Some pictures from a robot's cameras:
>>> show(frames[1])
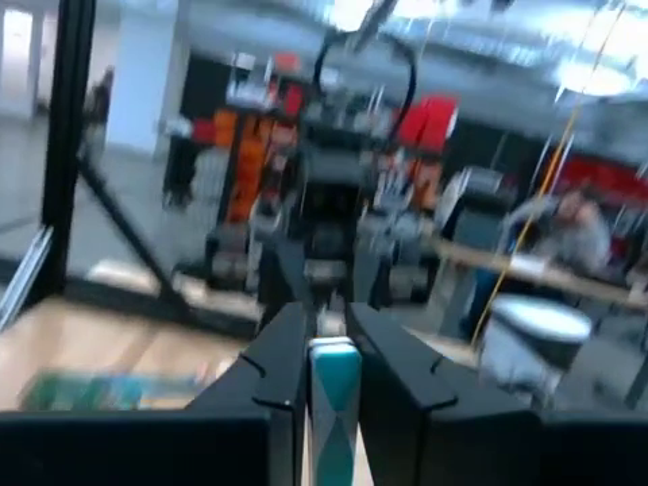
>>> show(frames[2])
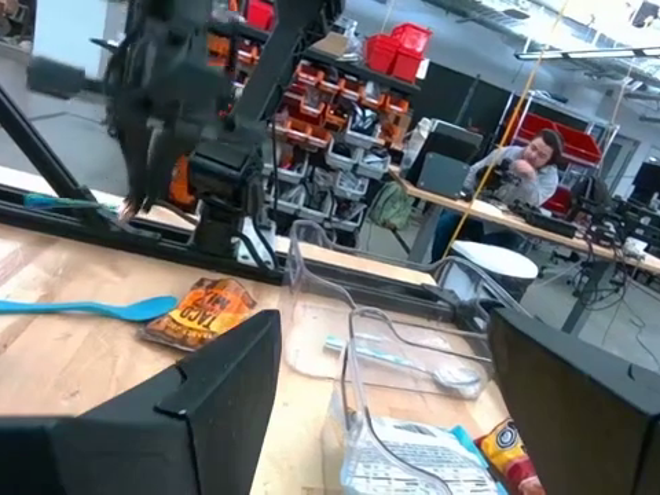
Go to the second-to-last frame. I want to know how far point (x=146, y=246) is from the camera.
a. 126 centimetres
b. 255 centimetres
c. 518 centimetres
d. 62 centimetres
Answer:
d
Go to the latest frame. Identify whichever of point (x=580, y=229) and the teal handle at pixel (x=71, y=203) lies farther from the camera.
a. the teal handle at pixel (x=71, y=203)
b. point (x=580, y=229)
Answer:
b
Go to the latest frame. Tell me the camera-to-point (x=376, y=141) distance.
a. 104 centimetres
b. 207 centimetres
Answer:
b
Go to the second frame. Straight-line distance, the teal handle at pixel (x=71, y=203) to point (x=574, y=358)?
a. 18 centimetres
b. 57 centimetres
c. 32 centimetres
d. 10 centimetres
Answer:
b
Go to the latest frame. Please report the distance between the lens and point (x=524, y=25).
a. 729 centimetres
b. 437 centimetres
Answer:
b
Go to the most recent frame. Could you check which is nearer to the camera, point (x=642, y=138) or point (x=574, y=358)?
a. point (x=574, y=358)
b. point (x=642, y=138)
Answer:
a
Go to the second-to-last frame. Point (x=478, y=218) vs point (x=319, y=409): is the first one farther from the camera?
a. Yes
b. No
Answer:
a
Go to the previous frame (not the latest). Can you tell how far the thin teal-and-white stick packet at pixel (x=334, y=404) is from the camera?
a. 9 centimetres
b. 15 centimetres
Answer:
a
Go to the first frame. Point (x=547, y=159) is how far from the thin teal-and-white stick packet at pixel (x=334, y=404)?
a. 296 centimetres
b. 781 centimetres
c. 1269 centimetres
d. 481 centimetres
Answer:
d
